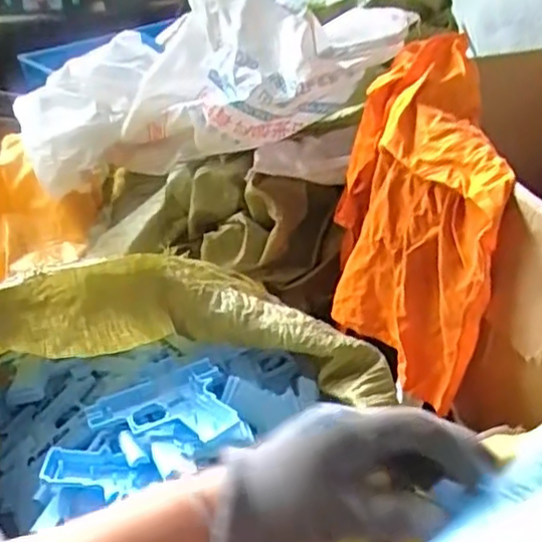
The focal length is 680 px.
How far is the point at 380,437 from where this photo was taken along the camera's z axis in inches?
13.41

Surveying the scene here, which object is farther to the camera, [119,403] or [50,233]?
[50,233]

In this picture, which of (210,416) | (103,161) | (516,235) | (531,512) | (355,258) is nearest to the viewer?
(531,512)

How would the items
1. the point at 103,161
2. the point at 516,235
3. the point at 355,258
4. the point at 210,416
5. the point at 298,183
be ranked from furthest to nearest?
the point at 103,161, the point at 298,183, the point at 355,258, the point at 516,235, the point at 210,416

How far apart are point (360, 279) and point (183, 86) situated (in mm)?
493

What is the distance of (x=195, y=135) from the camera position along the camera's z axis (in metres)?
1.222

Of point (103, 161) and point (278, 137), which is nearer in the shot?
point (278, 137)

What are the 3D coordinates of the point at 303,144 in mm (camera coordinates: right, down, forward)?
(57, -230, 1273)

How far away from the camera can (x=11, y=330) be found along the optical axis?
695mm

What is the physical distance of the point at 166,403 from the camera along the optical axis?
693 millimetres

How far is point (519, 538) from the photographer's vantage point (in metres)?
0.315

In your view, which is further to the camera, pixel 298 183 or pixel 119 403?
pixel 298 183

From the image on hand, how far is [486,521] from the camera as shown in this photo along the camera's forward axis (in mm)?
325

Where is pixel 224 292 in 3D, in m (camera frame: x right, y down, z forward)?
(-0.053, 0.024, 0.768)

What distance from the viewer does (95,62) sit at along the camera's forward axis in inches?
50.19

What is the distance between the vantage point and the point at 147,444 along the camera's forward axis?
2.160ft

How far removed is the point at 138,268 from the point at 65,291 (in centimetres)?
8.4

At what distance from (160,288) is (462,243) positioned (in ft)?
1.278

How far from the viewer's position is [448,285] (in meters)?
0.929

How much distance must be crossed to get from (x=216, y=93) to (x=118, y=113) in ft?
0.809

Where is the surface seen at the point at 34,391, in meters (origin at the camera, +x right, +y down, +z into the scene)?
(-0.272, 0.139, 0.757)

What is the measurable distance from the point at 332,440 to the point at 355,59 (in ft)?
2.918

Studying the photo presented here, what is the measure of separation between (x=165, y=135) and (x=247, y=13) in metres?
0.286
